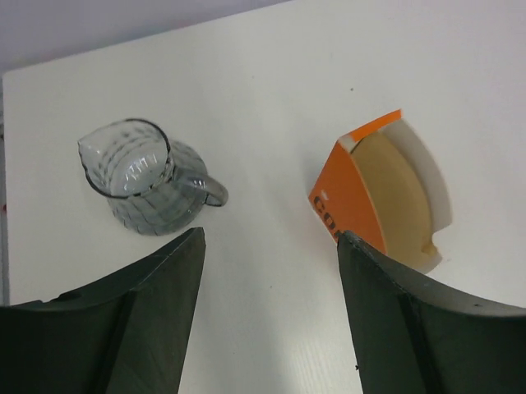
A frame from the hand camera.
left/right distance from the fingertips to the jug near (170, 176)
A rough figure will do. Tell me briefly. 9 cm left, roughly.
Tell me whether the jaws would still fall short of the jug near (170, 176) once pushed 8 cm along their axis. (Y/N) Y
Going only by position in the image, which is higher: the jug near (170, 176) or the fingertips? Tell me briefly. In the image, the jug near (170, 176) appears higher than the fingertips.
